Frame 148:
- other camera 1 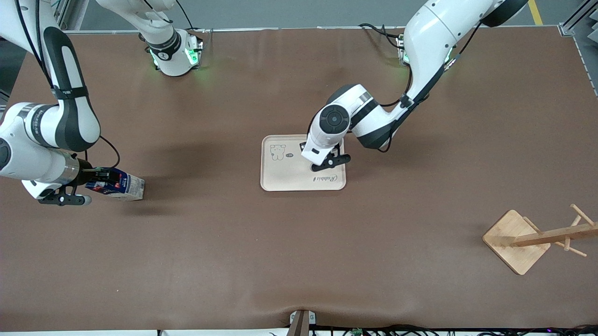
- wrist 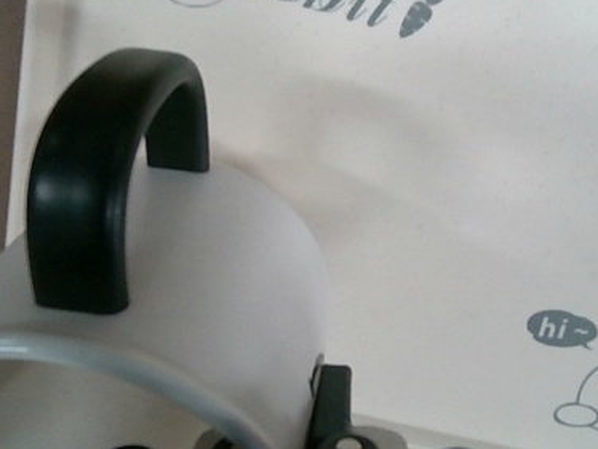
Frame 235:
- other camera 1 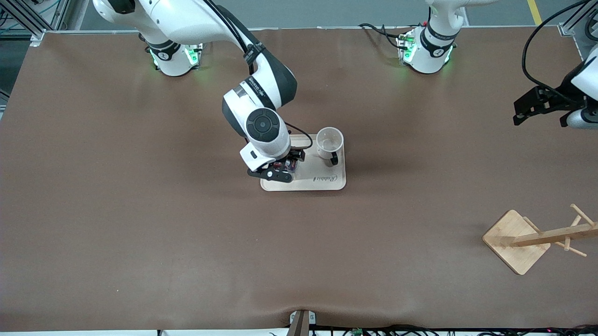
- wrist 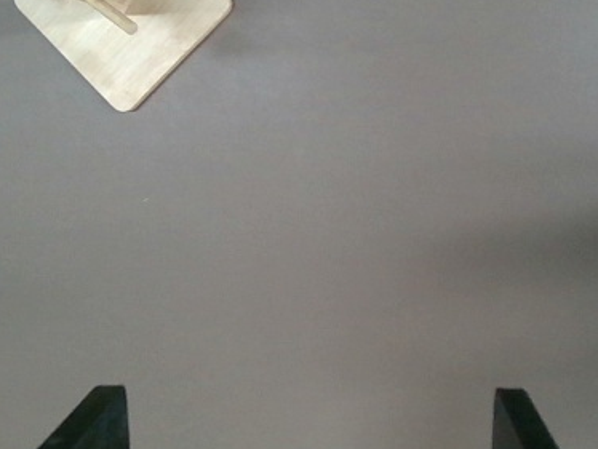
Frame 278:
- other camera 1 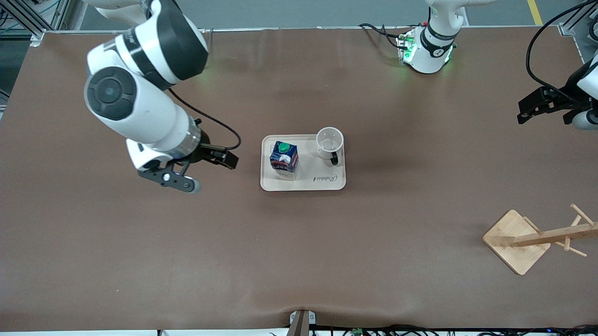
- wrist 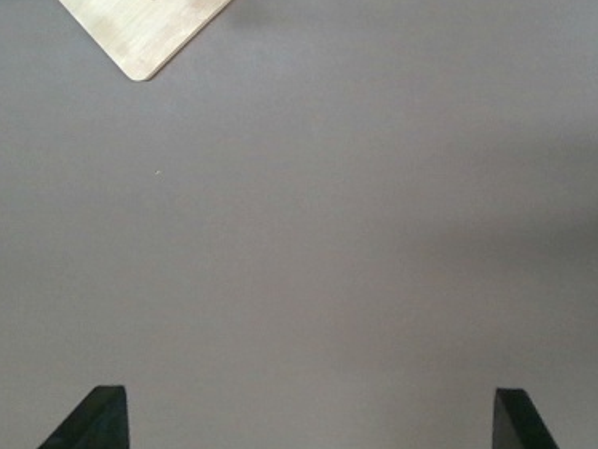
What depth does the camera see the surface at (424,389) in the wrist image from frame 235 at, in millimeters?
654 millimetres.
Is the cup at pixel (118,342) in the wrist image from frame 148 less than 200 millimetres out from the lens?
Yep.
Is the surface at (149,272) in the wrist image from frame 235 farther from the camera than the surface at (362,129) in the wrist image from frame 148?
Yep.
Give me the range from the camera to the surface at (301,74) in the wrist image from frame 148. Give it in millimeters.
196 millimetres.
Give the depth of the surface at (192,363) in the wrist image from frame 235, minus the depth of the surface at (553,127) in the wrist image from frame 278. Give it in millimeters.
104 millimetres.
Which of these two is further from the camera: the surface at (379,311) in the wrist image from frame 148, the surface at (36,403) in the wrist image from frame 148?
The surface at (379,311) in the wrist image from frame 148.
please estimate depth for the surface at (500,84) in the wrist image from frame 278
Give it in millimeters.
576 millimetres.
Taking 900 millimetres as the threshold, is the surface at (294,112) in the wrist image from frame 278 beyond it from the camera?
Nope.
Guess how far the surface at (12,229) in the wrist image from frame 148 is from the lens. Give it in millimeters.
229 millimetres.
